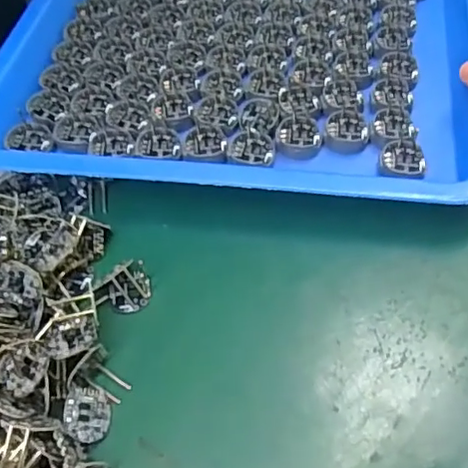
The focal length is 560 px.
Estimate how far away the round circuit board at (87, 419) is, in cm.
26.1
